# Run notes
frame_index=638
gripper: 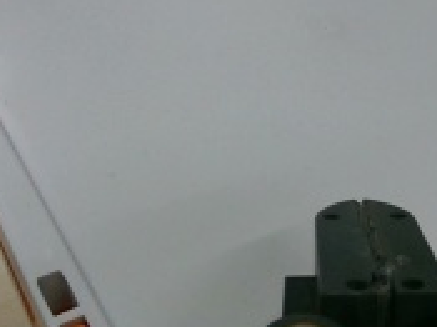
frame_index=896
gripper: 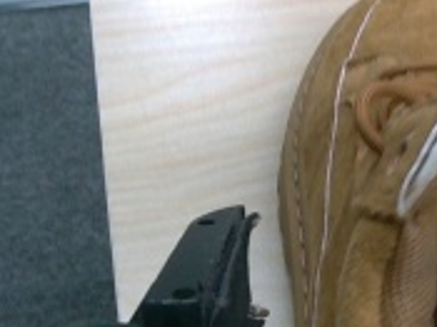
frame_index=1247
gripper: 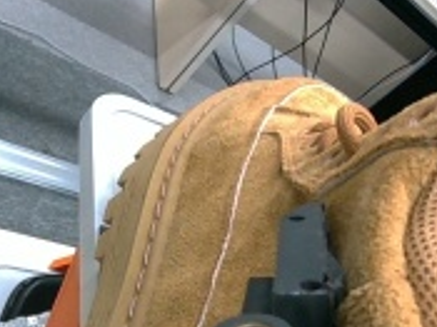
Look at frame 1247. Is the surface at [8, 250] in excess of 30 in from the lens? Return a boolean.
False
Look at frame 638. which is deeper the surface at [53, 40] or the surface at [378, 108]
The surface at [53, 40]
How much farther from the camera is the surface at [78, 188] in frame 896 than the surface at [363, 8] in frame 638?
34.0 in
